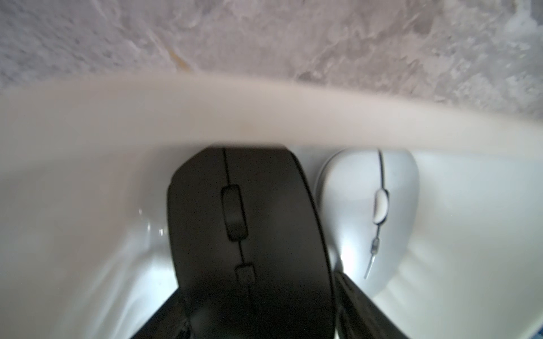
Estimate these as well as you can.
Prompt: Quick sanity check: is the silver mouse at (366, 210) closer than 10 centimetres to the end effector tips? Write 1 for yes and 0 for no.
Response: 1

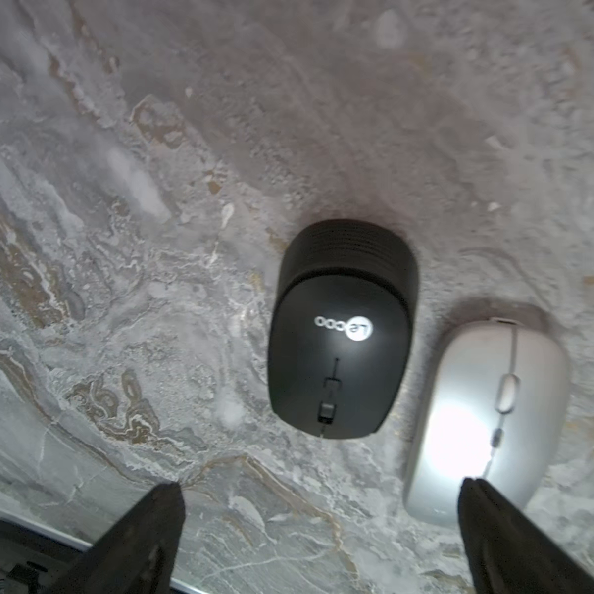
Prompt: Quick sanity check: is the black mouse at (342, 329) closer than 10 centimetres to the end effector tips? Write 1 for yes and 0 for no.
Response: 1

